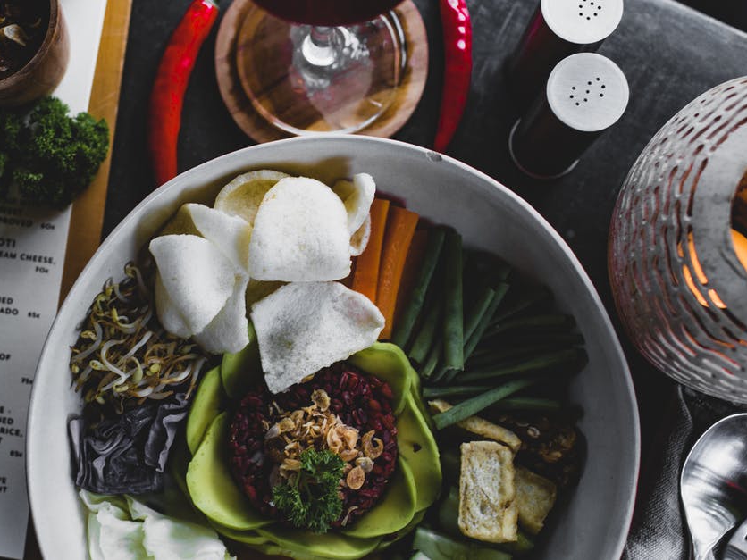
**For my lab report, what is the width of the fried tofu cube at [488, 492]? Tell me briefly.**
For the fried tofu cube at [488, 492], the width is 0.023 m.

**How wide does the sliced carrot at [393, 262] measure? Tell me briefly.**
The sliced carrot at [393, 262] measures 0.011 m across.

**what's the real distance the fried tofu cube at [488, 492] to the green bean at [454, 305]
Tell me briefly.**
The fried tofu cube at [488, 492] and the green bean at [454, 305] are 0.080 m apart.

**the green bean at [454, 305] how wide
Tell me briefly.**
The green bean at [454, 305] measures 0.007 m across.

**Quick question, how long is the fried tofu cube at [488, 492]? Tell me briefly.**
Measured along its longest side, the fried tofu cube at [488, 492] is about 0.042 m.

